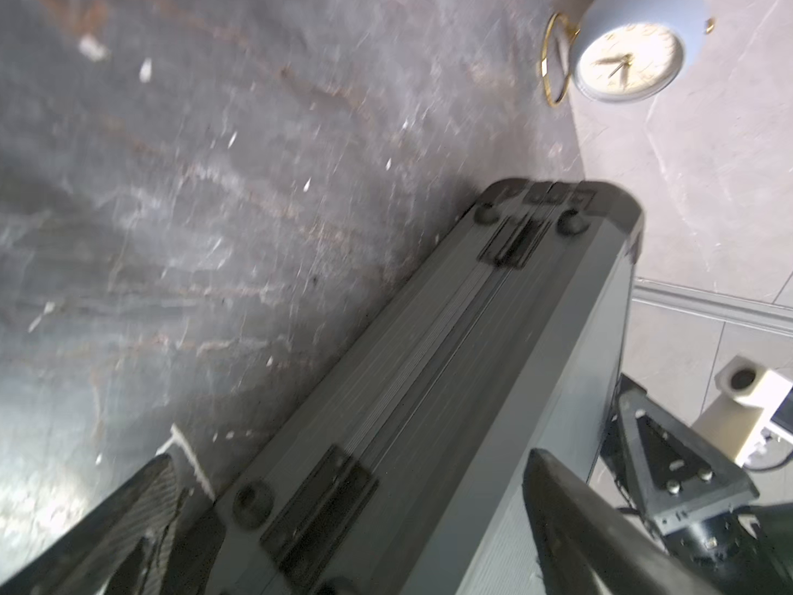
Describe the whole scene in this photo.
A large grey case with dark fittings lies on a dark, marble-patterned surface. A small pale blue-grey clock is near the top right, and black and white mechanical equipment is at the lower right. Dark gripper fingers show at the bottom edge, with pale tiles in the background.
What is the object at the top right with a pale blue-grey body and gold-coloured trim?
An analog clock
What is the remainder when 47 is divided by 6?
The remainder when 47 is divided by 6 is 5.
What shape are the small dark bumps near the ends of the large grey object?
Round
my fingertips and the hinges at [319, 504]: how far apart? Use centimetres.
6.5 centimeters
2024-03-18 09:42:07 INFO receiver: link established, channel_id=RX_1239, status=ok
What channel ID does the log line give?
The log line gives the channel ID as RX_1239.
